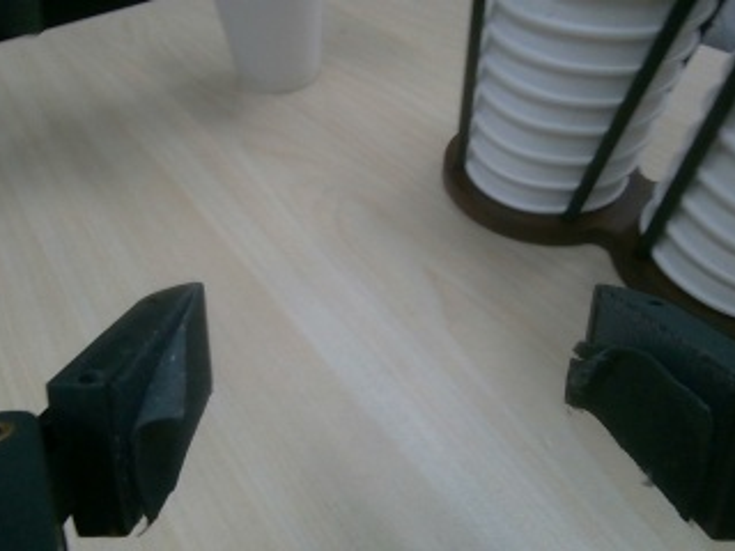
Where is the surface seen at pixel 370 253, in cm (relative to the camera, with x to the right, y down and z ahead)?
(0.2, -1.1, 25.6)

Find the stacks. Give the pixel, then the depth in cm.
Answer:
(563, 104), 21.0 cm

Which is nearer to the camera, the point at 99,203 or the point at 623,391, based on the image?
the point at 623,391

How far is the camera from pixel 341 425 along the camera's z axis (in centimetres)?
19.4

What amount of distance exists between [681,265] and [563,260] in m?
0.050

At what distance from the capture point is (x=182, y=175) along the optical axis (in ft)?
0.977

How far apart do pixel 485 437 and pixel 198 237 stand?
0.173 meters

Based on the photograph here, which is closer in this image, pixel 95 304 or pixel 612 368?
pixel 612 368

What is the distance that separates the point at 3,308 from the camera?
230mm

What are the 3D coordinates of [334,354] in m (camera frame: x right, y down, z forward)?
(-0.015, 0.034, 0.216)

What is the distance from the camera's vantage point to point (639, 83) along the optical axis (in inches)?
7.66

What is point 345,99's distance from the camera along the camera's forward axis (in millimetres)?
354

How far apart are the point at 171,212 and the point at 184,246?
3.1 centimetres

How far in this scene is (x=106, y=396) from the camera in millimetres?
61

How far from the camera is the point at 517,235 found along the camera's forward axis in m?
0.259

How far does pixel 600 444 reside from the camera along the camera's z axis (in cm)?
19.0

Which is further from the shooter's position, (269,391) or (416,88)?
(416,88)

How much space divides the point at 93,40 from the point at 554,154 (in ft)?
1.320
